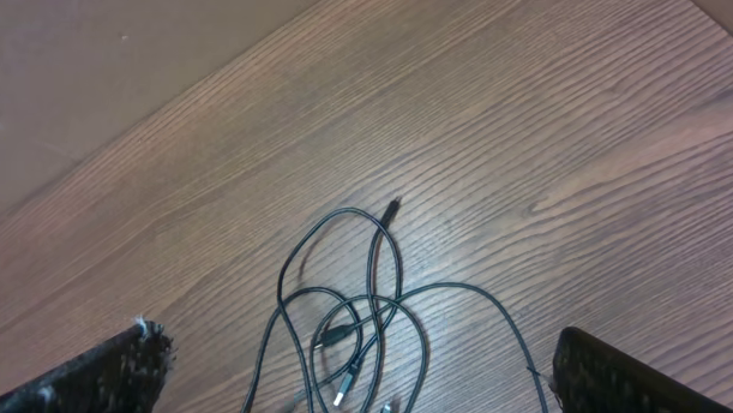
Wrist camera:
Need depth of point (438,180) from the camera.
around 42.0 centimeters

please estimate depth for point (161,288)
around 47.6 centimeters

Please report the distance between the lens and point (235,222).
around 47.1 centimeters

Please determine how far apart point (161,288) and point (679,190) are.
around 56.9 centimeters

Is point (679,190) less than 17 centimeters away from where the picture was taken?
no

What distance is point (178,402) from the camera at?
around 43.6 centimeters

